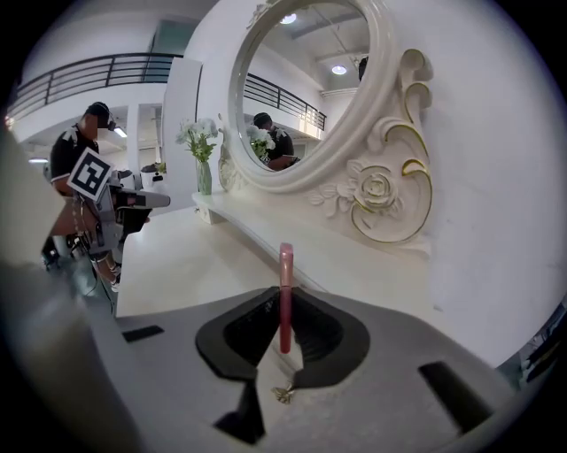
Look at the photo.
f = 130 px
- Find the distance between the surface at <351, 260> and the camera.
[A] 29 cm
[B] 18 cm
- [B] 18 cm
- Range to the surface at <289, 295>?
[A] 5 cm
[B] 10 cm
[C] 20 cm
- [B] 10 cm
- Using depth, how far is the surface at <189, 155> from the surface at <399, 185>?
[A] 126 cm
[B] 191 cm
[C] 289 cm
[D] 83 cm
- [A] 126 cm
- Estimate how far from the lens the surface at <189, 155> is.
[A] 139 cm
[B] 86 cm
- [B] 86 cm
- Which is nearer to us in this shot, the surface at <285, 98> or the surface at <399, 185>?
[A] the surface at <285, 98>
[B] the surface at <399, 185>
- [B] the surface at <399, 185>
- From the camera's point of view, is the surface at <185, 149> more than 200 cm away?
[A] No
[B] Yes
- [A] No
